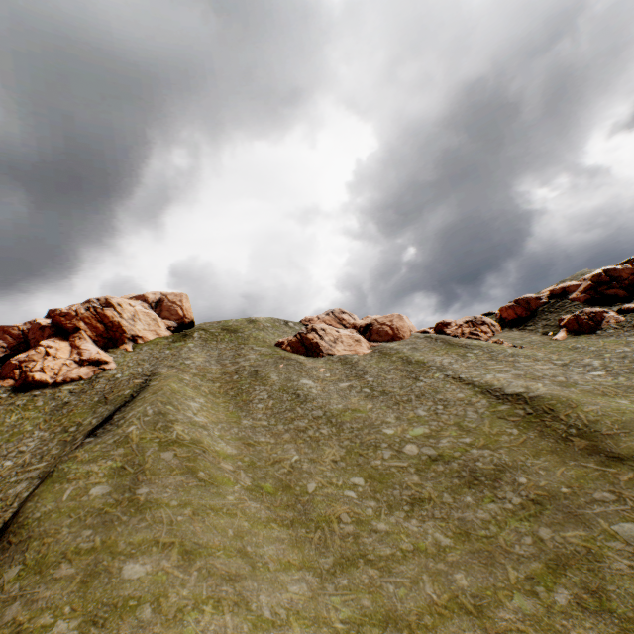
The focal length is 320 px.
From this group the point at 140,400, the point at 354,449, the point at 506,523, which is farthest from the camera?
the point at 140,400

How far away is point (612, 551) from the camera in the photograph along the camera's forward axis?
50.6 ft

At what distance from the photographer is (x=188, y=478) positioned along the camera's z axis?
2162 centimetres

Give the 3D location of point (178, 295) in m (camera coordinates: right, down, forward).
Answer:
(-32.04, -4.94, 73.50)

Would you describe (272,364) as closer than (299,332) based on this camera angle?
Yes

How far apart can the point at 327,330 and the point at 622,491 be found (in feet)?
149

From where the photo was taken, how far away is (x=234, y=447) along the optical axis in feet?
89.0

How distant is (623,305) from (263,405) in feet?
180

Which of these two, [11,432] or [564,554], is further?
[11,432]

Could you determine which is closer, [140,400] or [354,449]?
[354,449]

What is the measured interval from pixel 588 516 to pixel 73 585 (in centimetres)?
2570

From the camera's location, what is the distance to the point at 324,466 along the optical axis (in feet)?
83.9

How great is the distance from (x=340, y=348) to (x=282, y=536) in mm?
39285

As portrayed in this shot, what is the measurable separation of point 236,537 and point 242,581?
3023mm

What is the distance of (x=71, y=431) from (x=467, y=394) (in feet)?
142

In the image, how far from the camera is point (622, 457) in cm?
2061

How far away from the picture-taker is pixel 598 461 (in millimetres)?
20844

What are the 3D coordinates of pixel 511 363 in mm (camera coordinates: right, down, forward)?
(24582, 5817, 40031)

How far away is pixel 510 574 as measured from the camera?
1555cm

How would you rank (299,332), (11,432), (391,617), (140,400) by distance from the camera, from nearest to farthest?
1. (391,617)
2. (140,400)
3. (11,432)
4. (299,332)

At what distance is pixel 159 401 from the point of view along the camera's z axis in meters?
31.3

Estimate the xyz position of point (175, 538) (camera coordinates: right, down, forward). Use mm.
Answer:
(-7327, 11491, 16453)

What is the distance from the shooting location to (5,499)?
26109 millimetres
